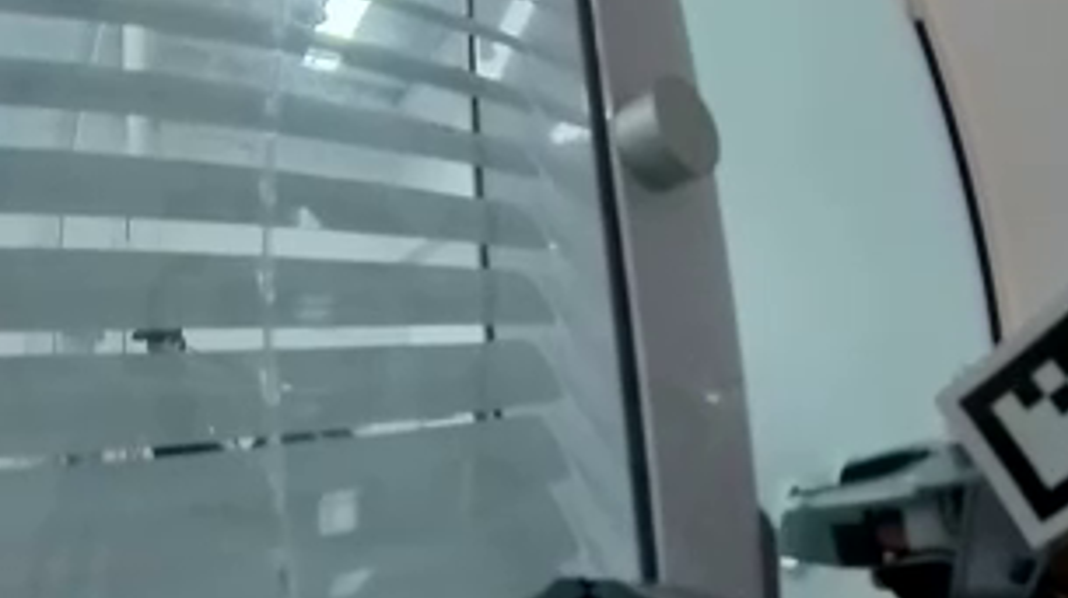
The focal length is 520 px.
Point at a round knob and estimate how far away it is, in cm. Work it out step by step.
Position in the image: (656, 138)
Opposite edges: (647, 91), (683, 182)
Size in the image = sqrt((683 - 647)^2 + (182 - 91)^2) = 98 px
True size: about 2.8 cm
Distance from the camera = focal length * true size / size in the image = 520 * 2.8 / 98 = 14.9 cm
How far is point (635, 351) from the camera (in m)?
0.138
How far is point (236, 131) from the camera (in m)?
0.111
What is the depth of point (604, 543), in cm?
13.4
